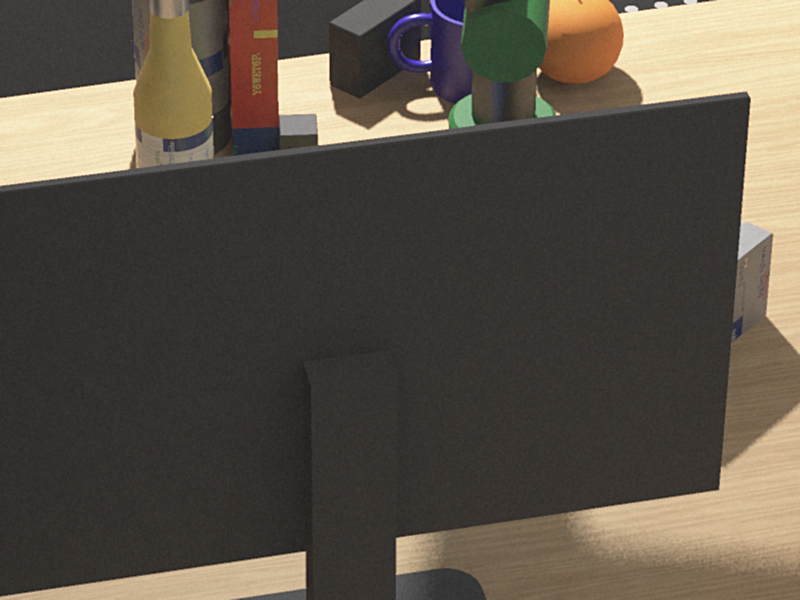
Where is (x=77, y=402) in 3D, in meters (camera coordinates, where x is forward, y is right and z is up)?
(2.149, -0.199, -0.063)

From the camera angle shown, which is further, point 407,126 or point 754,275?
point 407,126

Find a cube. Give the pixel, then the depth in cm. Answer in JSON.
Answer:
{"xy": [298, 131], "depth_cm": 281.1}

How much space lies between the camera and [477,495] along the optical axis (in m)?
2.27

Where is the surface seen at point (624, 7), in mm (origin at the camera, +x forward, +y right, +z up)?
(4448, 287, 374)

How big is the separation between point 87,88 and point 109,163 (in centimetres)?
11.2

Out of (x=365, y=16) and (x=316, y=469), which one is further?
(x=365, y=16)

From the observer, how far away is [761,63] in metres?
2.95

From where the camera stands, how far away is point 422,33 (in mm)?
4296

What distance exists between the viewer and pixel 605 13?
2.89 m

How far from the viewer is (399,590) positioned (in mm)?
2402

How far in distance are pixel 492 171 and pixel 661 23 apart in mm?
915

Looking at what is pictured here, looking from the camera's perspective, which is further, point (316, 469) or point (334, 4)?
point (334, 4)

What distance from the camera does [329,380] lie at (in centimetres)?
215.4

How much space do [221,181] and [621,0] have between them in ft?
8.00

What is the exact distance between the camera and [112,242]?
6.832 feet

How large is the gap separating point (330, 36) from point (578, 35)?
0.675ft

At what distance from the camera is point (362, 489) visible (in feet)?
7.25
